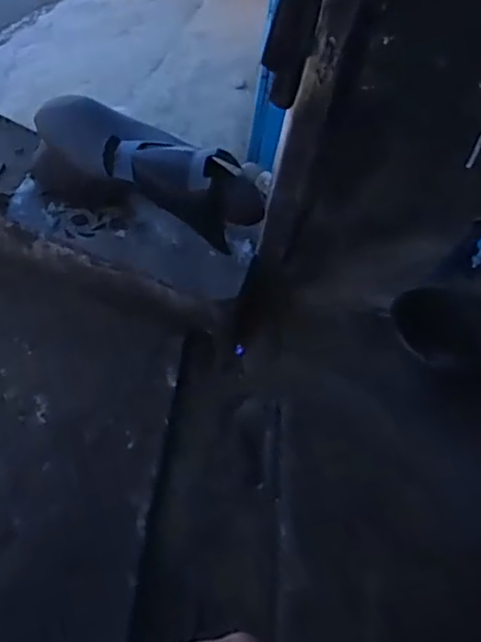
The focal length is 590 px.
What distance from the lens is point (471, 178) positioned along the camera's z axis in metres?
1.616

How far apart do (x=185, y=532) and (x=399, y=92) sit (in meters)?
1.180

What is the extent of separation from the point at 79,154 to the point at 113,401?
708mm

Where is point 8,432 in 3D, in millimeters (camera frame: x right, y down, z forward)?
(-646, 292, 1640)

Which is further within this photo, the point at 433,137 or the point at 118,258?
the point at 118,258

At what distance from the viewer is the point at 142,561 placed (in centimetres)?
149.9

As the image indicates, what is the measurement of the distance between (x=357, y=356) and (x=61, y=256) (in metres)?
0.996

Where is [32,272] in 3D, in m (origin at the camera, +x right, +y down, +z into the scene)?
(-0.694, -0.168, 1.889)

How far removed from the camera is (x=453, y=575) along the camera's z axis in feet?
4.721

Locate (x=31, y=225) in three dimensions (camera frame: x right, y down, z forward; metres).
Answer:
(-0.677, -0.313, 1.811)

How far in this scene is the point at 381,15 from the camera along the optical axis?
1296 millimetres

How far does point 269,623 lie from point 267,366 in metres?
0.725

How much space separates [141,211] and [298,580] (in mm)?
1047

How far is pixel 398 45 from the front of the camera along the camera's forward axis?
52.53 inches

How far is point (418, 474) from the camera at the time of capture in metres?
1.495

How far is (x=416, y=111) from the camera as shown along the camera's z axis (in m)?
1.479

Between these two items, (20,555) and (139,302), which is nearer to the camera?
(20,555)

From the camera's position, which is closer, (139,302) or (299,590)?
(299,590)

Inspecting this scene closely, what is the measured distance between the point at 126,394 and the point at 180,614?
1.771 feet

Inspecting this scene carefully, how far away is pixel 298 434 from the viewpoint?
1.672 m

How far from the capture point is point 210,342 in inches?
73.06
